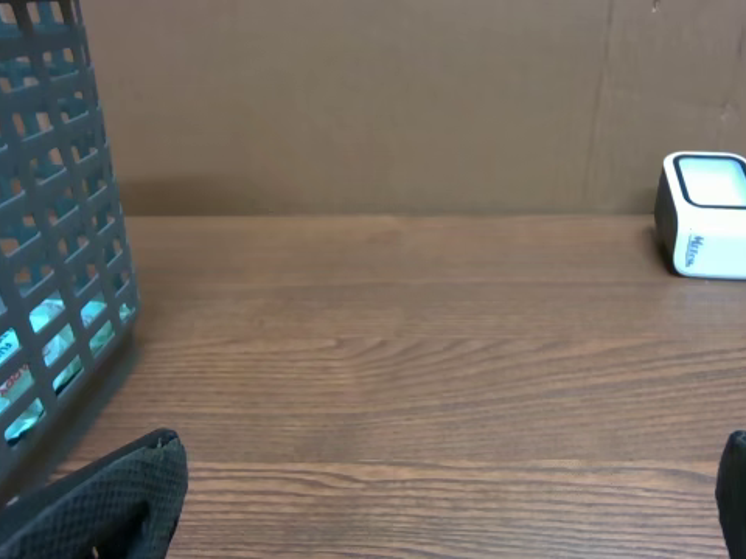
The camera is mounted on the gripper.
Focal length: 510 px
How far should I advance the hand so its fingertips are level with the green packet at pixel (2, 348) in mm? Leave out the unit.
=> 137
How much do the fingers need to go left or right to get in line with the green packet at pixel (2, 348) in mm?
=> 220 left
